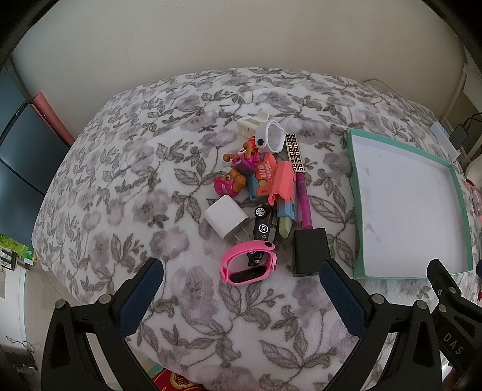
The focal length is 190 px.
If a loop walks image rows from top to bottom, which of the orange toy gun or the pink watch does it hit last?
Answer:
the pink watch
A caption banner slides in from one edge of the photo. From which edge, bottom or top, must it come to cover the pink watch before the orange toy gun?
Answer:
bottom
